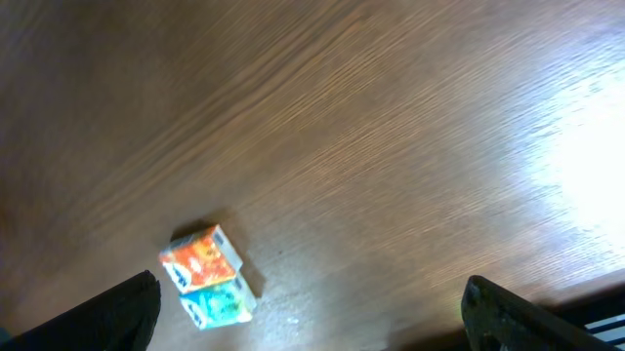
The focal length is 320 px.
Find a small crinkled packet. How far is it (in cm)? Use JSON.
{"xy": [220, 305], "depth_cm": 33.7}
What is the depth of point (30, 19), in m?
0.28
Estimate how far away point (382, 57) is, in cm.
23.8
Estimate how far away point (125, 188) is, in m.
0.33
